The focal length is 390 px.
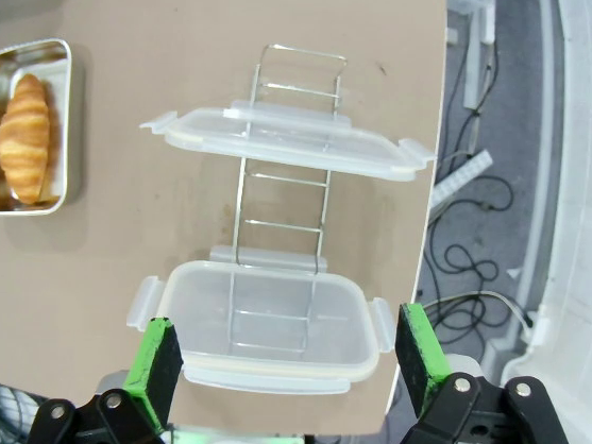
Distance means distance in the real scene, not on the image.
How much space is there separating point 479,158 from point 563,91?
0.540 metres

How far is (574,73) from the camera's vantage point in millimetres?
1211

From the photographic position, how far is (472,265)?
142.9cm

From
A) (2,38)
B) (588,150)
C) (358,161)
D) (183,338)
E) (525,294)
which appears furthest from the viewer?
(525,294)

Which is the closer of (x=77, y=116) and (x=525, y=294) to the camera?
(x=77, y=116)

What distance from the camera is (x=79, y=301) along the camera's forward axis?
1.345ft

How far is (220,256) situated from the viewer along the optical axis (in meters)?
0.409

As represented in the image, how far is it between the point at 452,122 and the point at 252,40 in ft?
3.752

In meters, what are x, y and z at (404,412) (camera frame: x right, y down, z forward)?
(0.474, 0.828, 1.502)

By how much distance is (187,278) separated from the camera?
1.156ft

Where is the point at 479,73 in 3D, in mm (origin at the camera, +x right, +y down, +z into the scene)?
(704, -575, 1300)

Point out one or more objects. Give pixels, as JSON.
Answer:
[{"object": "wire rack", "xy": [280, 225]}]

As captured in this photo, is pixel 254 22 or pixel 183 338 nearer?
pixel 183 338

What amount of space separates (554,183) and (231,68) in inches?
58.92

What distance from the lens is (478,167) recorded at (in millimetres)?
1336

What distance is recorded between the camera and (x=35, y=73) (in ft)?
1.190

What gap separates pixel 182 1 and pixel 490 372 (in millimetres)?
1784

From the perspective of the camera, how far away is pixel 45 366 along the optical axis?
0.420 meters
